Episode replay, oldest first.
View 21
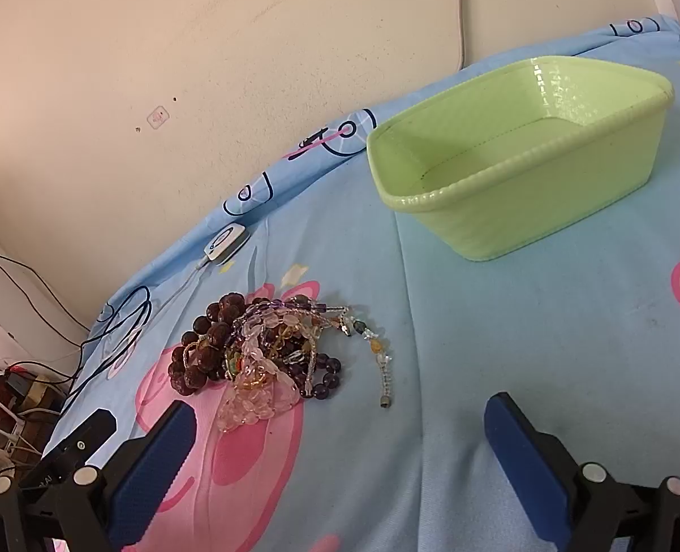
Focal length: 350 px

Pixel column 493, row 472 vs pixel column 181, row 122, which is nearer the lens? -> Pixel column 493, row 472
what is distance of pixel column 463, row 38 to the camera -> ~329 mm
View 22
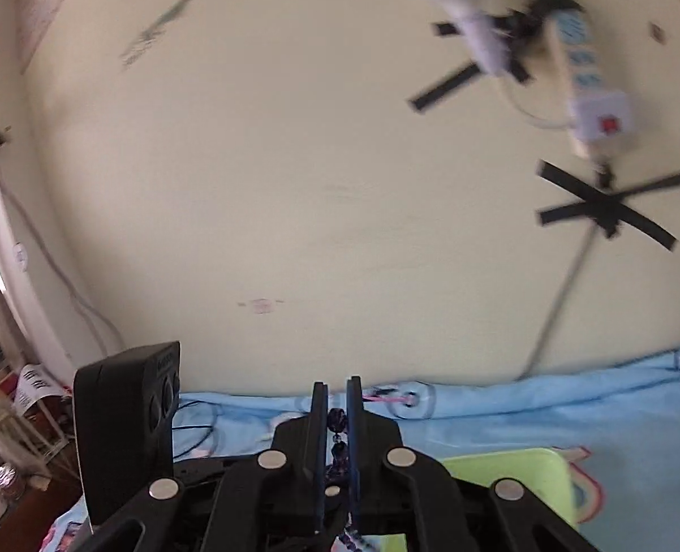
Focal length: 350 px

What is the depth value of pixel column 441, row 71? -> ~316 mm
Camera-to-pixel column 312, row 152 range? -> ~408 mm
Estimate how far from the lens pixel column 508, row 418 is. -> ~384 mm
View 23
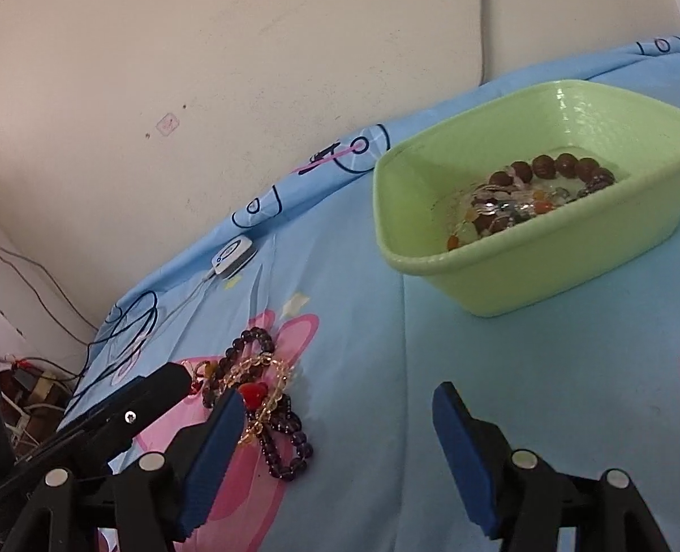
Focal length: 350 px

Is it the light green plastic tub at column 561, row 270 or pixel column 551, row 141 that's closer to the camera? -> The light green plastic tub at column 561, row 270
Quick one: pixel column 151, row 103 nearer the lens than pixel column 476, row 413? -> No
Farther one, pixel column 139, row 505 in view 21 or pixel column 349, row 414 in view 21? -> Pixel column 349, row 414 in view 21
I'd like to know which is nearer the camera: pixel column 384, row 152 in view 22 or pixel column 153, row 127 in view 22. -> Pixel column 384, row 152 in view 22
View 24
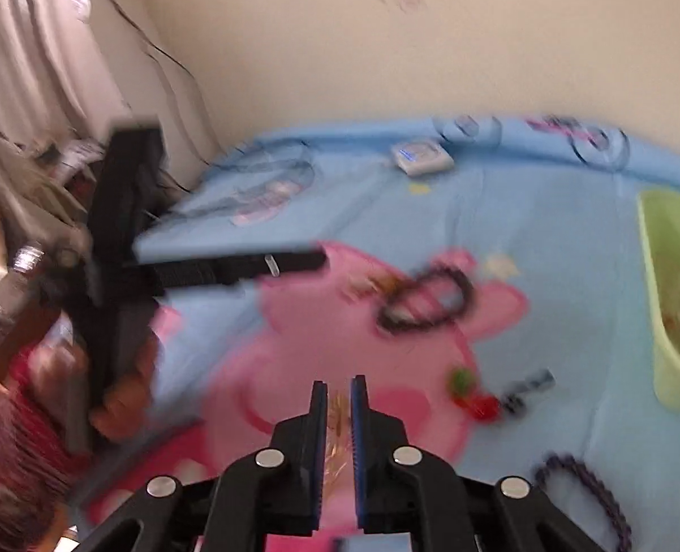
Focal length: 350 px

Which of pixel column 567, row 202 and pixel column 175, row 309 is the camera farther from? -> Pixel column 175, row 309
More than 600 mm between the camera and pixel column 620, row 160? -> No
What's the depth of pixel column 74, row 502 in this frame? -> ~170 mm
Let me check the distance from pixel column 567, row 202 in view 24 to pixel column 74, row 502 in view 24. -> ~497 mm
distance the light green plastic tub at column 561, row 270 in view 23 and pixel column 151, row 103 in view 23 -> ~499 mm
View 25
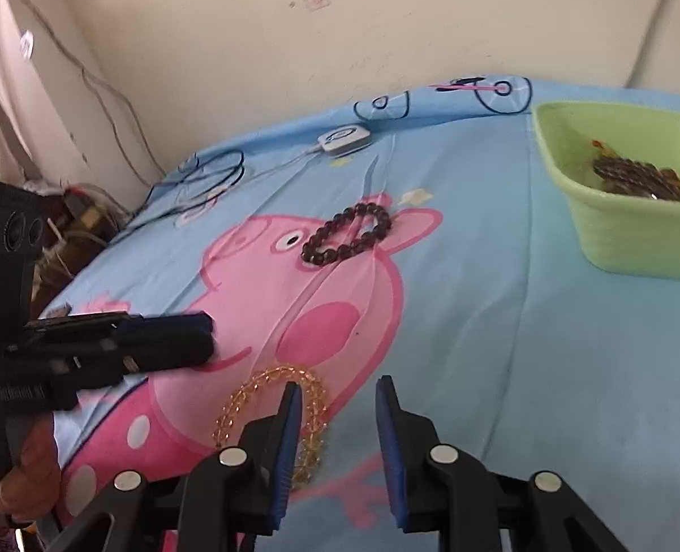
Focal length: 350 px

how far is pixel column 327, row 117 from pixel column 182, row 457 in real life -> ~451 mm
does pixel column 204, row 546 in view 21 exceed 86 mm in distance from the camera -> Yes
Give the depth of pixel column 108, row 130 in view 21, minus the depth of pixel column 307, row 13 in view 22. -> 74 mm
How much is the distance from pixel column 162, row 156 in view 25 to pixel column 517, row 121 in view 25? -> ~728 mm
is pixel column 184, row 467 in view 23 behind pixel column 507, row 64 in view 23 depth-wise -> No
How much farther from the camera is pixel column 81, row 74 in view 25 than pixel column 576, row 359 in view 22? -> 157 mm
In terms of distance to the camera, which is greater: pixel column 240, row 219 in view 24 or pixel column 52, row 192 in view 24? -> Pixel column 52, row 192 in view 24
